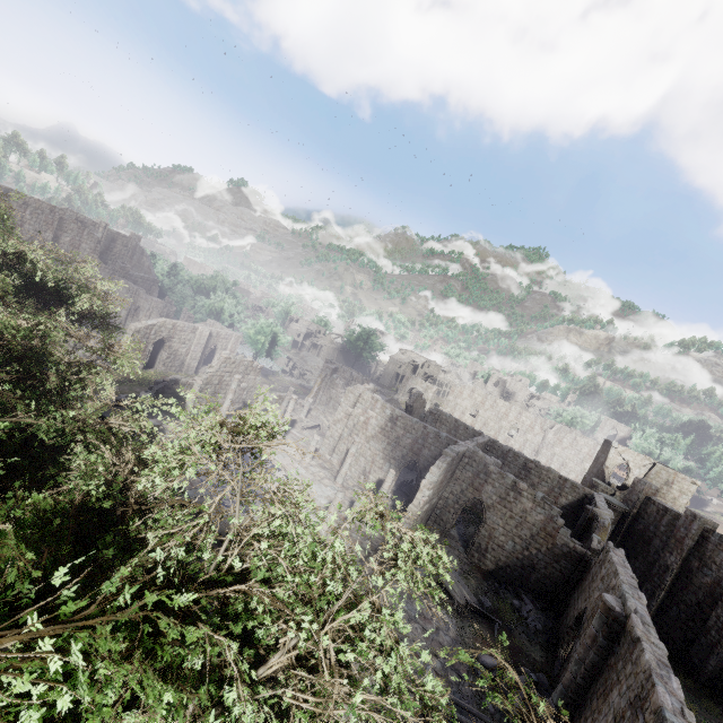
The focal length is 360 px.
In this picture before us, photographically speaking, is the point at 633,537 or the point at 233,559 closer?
the point at 233,559

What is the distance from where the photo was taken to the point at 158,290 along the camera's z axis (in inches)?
2367

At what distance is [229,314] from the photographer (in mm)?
54625

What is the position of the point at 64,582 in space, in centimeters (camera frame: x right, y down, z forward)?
(-281, 209, 342)

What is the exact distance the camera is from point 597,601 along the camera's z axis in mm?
16344

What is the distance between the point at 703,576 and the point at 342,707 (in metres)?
30.8

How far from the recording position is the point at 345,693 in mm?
3848

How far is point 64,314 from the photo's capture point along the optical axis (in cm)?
1464

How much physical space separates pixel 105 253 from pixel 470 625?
66.9m

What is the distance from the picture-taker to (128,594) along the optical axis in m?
2.18

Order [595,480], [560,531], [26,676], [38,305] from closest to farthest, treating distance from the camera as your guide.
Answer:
[26,676] → [38,305] → [560,531] → [595,480]

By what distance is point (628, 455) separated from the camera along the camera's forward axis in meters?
39.8

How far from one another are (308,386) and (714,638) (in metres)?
50.1

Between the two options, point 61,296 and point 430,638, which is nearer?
point 61,296

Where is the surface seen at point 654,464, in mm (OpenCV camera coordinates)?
(28028, 9883, 34562)

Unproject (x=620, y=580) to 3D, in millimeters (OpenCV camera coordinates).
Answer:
(10612, 8947, 14797)

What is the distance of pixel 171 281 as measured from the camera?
7225 centimetres

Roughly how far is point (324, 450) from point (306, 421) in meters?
6.12

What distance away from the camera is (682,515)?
25422 mm

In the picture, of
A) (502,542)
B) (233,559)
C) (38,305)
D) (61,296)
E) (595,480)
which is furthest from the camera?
(595,480)

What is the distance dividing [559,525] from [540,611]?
16.4 ft

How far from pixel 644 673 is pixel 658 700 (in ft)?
5.05

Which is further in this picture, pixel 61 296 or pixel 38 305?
pixel 61 296
